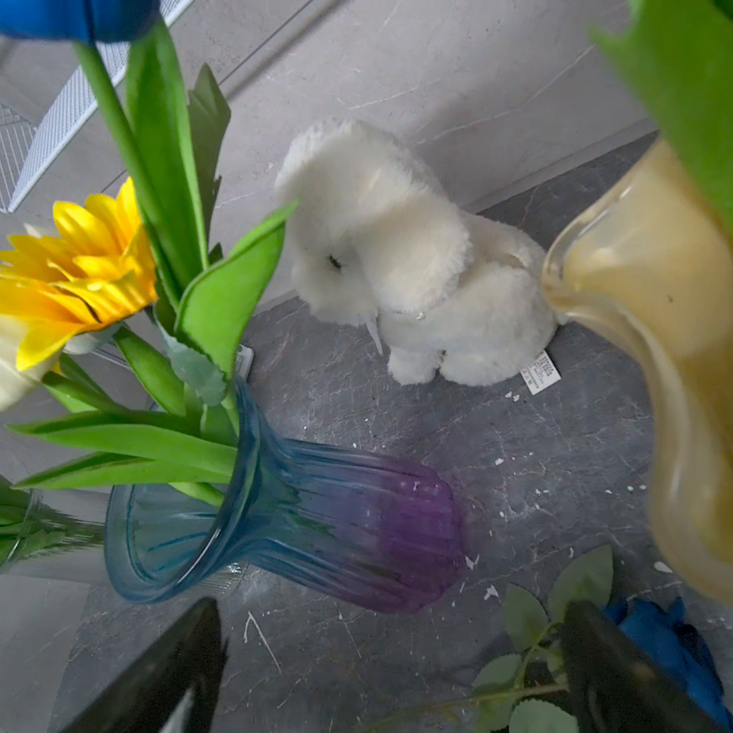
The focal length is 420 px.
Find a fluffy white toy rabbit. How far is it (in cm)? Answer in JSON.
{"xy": [406, 268], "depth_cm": 22.6}
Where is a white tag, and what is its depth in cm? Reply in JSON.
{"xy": [540, 374], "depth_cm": 34.5}
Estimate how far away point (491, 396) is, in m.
0.365
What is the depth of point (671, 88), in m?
0.070
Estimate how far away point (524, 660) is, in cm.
27.8
